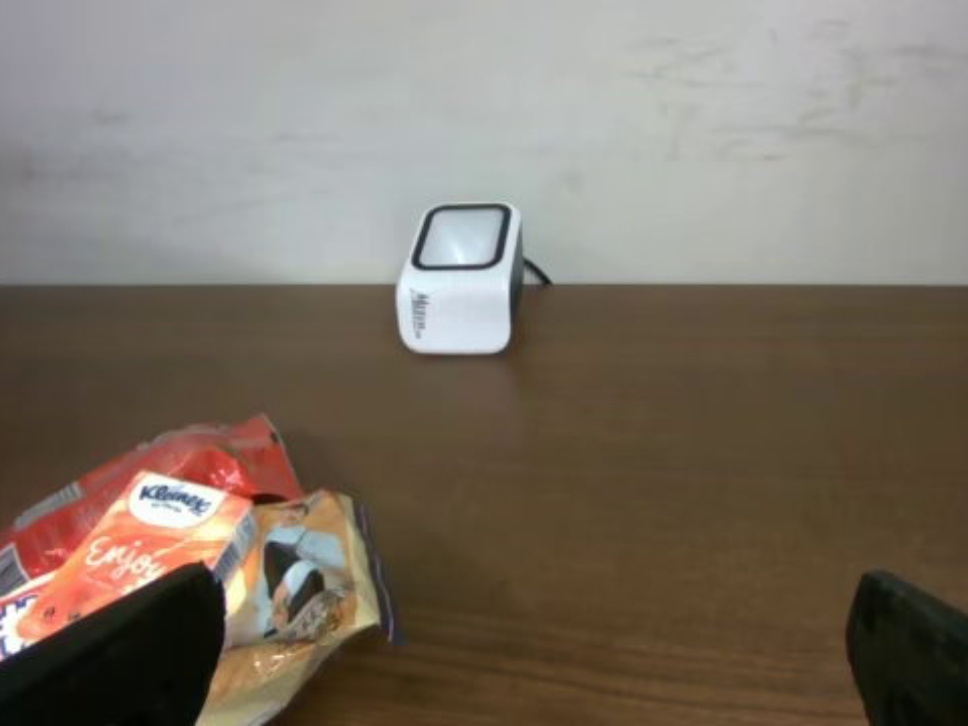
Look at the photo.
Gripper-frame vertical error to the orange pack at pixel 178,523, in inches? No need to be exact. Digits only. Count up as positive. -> -4
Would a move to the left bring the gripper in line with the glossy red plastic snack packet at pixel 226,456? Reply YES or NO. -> YES.
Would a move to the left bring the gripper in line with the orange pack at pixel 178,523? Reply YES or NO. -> YES.
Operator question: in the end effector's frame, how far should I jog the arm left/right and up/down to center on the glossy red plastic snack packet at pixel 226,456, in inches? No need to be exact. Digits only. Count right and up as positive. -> (-6, -4)
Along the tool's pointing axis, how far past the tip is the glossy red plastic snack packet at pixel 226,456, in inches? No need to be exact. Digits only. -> 8
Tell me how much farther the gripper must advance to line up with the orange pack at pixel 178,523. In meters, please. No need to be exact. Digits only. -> 0.14
